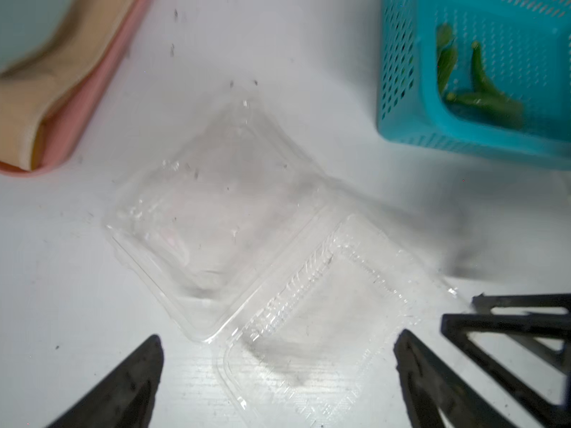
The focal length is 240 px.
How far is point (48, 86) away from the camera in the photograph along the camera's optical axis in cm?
18.3

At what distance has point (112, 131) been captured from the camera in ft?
0.69

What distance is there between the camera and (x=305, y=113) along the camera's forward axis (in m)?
0.26

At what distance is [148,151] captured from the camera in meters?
0.22

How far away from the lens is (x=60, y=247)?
0.638ft

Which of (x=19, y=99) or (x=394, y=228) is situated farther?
(x=394, y=228)

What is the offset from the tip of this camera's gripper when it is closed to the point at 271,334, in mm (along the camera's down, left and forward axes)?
(60, 10, 138)

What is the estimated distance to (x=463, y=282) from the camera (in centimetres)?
29.1

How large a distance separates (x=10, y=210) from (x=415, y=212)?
15.25 inches

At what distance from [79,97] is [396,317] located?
36.5cm

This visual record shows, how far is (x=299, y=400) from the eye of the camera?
23.7 centimetres

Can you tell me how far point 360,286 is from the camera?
260 mm

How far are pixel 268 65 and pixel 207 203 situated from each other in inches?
5.98

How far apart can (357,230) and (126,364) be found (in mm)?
229

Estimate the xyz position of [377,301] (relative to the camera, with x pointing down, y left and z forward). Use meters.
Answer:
(0.087, -0.097, 0.263)

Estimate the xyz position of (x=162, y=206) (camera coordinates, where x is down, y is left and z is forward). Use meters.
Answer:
(-0.007, 0.114, 0.216)

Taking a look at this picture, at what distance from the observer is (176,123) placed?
0.22m

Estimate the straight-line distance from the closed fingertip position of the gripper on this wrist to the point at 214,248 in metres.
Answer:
0.14

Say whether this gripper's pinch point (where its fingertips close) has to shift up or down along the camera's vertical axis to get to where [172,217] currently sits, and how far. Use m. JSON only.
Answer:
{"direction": "up", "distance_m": 0.046}

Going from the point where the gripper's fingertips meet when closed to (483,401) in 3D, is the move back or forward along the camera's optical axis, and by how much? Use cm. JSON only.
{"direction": "back", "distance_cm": 2.9}

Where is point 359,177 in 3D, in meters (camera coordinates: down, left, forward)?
(-0.038, -0.081, 0.268)

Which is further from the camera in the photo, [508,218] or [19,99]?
[508,218]

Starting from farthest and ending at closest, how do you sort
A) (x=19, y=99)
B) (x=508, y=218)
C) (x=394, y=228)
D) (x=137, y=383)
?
(x=508, y=218) > (x=394, y=228) > (x=19, y=99) > (x=137, y=383)

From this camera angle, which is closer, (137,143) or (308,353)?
(137,143)

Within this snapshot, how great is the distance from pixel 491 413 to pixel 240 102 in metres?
0.25

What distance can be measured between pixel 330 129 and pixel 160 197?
186 mm

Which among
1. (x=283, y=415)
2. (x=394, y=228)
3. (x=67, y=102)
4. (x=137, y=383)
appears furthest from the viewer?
(x=394, y=228)
